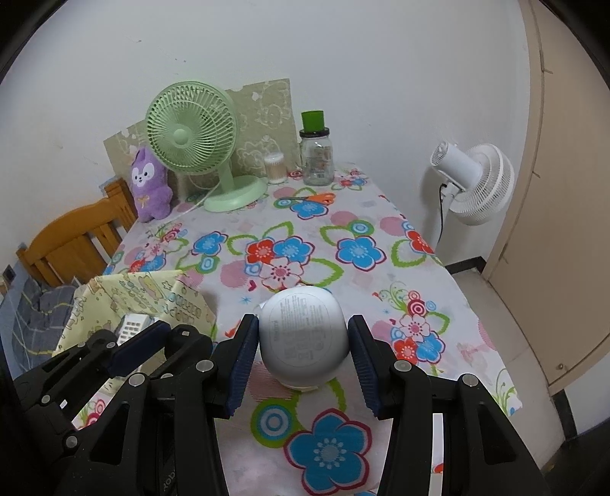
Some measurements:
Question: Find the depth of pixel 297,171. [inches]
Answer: approx. 25.8 inches

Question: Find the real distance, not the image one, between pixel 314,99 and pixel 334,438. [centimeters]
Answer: approx. 70.8 centimeters

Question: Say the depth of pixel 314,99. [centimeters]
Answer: approx. 53.1 centimeters

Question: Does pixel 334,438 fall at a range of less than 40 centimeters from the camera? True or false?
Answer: true

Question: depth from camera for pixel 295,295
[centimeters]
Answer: approx. 11.9 centimeters

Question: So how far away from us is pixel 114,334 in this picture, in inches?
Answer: approx. 10.4 inches

